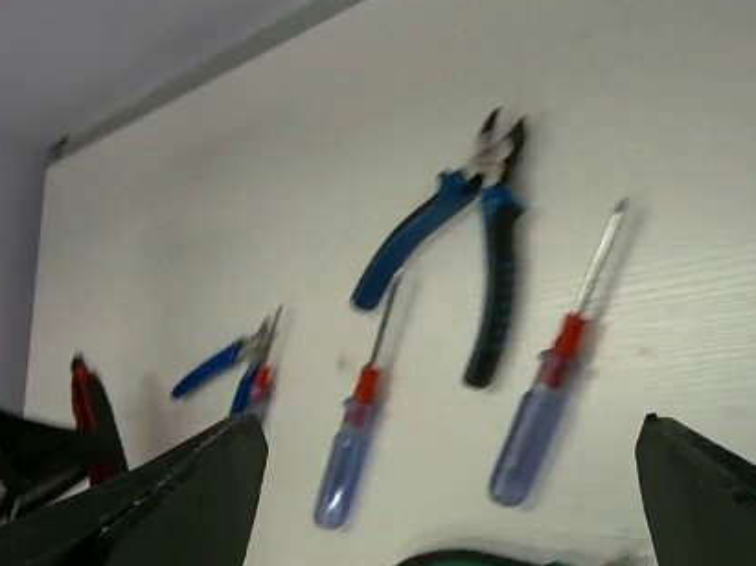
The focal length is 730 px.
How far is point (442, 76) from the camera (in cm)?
45.0
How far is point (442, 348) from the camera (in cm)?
41.9
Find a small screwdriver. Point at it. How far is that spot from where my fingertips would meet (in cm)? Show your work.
Where the fingertips would meet: pixel (446, 431), depth ≈ 14.9 cm
Small screwdriver: pixel (539, 410), depth ≈ 35.8 cm
Forward = object depth - fingertip depth = 35.8 - 14.9 = 20.9 cm
Right of the fingertips ≈ 4.6 cm
Down from the fingertips ≈ 1.9 cm
Straight-line distance = √(forward² + right² + down²) = √(20.9² + 4.6² + 1.9²) = 21.5 cm
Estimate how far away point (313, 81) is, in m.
0.528
